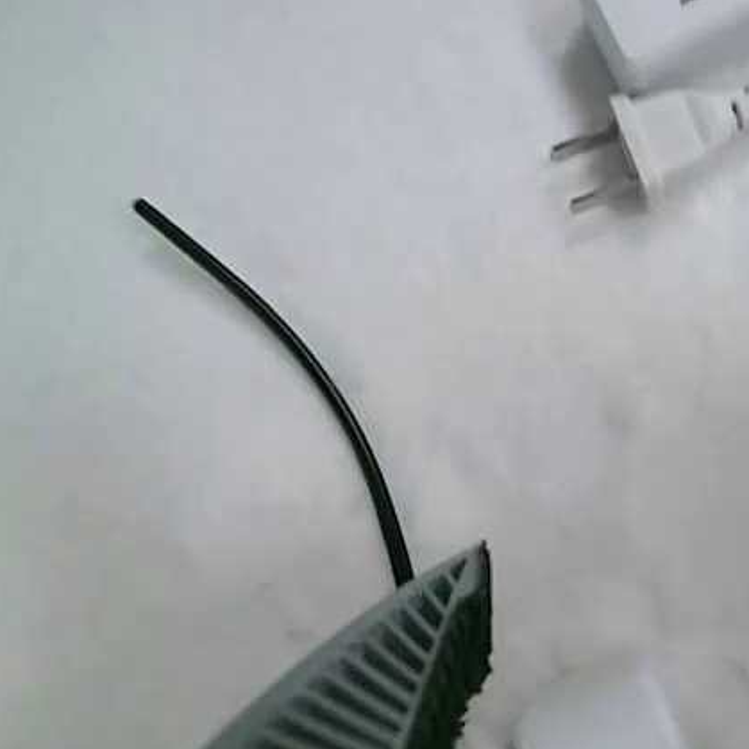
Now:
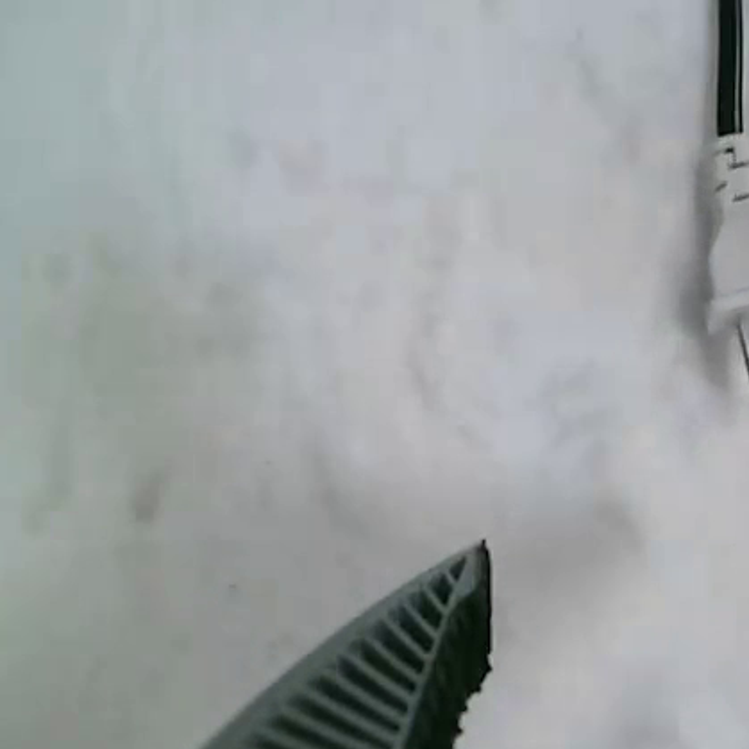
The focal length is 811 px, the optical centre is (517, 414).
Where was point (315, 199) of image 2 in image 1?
out of view
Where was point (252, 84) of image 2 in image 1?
[26, 727]
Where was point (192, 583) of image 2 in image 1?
out of view
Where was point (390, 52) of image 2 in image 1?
[132, 671]
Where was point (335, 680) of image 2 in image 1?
on the gripper
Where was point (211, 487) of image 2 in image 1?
out of view
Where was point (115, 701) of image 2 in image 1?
out of view
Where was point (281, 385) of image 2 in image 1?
out of view
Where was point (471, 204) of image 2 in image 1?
out of view
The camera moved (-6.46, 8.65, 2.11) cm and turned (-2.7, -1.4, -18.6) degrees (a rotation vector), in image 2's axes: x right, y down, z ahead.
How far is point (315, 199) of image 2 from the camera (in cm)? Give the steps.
In image 1: out of view, so can't triangulate
Depth ≈ 15.6 cm
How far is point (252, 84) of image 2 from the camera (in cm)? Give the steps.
In image 1: (26, 727)
Lens distortion: small
Without the rotation = (26, 727) rotated by (2.7, 1.4, 18.6) degrees = (-8, 516)
Shift in y = 516 − 84 = 432 px
Pixels from centre = 516 − 414 = 102 px
Depth = (focal length × move down − pixels from centre × move ahead) ÷ shift = (811 × 8.65 − 102 × 2.11) ÷ 432 = (7015.15 − 215.22) ÷ 432 = 6799.93 ÷ 432 = 15.7 cm
